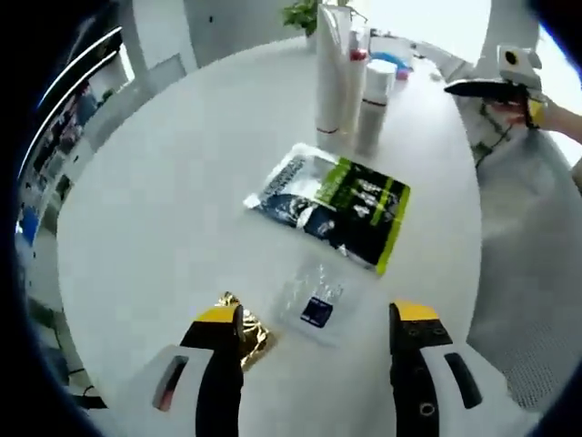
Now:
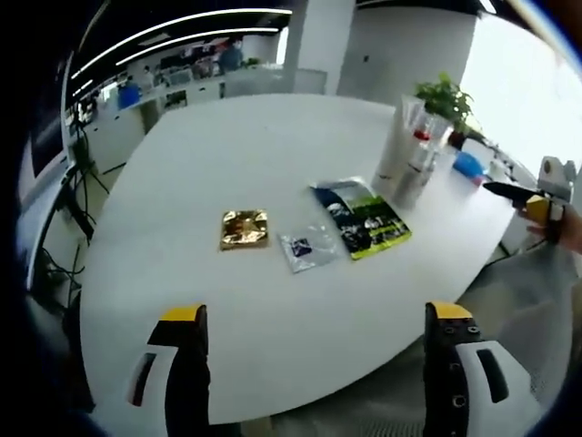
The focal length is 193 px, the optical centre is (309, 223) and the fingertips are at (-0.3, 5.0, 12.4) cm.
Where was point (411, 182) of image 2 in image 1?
[378, 121]
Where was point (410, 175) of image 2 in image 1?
[373, 113]
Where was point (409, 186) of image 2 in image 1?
[377, 126]
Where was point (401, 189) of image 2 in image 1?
[365, 135]
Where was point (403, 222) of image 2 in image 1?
[389, 177]
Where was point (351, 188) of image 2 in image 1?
[301, 170]
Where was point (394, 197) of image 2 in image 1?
[358, 148]
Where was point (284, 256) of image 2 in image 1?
[307, 339]
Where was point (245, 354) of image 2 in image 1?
out of view
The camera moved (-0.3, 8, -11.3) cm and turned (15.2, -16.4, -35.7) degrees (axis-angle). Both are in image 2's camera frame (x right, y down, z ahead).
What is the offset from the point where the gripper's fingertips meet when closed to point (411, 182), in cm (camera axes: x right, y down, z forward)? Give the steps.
Match in image 1: (378, 121)
Lens distortion: noticeable, but triangulation still works here
With the camera's turn undone = (378, 121) rotated by (-15.2, 16.4, 35.7) degrees = (478, 246)
Shift in x = 478 - 411 = 67 px
Pixels from centre = 478 - 309 = 169 px
Depth = (focal length · move right - pixels from centre · move ahead) / shift = (193 · (-0.3) - 169 · (-11.3)) / 67 = (-57.9 - (-1909.7)) / 67 = 1851.8 / 67 = 27.6 cm
Right of the camera ≈ 16.4 cm
Down from the camera ≈ -6.7 cm
Offset = (right, down, depth) - fingertips = (16.4, -6.7, 27.6) - (-0.3, 5.0, 12.4) = (16.7, -11.7, 15.2) cm
Between the fingers? no
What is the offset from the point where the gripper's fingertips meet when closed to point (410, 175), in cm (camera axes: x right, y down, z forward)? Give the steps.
Match in image 1: (373, 113)
Lens distortion: noticeable, but triangulation still works here
With the camera's turn undone = (373, 113) rotated by (-15.2, 16.4, 35.7) degrees = (476, 236)
Shift in x = 476 - 410 = 66 px
Pixels from centre = 476 - 309 = 167 px
Depth = (focal length · move right - pixels from centre · move ahead) / shift = (193 · (-0.3) - 167 · (-11.3)) / 66 = (-57.9 - (-1887.1)) / 66 = 1829.2 / 66 = 27.7 cm
Right of the camera ≈ 16.4 cm
Down from the camera ≈ -7.9 cm
Offset = (right, down, depth) - fingertips = (16.4, -7.9, 27.7) - (-0.3, 5.0, 12.4) = (16.7, -12.9, 15.3) cm
Between the fingers? no
